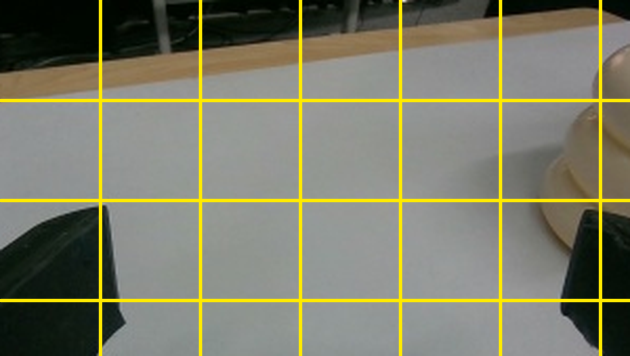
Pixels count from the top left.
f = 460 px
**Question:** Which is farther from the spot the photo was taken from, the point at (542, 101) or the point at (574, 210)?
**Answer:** The point at (542, 101) is the more distant one.

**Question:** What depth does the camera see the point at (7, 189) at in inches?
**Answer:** Looks like 10.1 in.

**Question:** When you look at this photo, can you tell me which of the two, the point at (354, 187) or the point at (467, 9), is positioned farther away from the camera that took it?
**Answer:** The farther one is the point at (467, 9).

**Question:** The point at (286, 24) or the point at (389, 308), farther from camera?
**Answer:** The point at (286, 24) is the more distant one.

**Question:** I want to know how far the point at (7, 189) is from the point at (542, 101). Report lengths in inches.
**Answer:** That's roughly 15.7 in.

